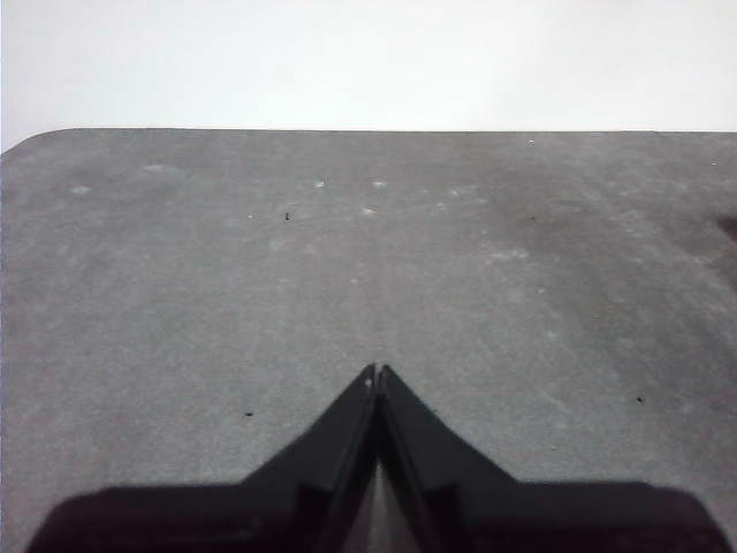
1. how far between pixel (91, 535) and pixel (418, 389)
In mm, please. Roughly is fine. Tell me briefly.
That's roughly 256 mm.
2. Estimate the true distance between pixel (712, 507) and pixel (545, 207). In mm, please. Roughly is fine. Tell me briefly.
337 mm or so.
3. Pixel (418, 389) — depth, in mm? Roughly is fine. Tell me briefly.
It's roughly 300 mm from the lens.
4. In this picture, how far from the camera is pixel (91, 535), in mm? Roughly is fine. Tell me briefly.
52 mm.
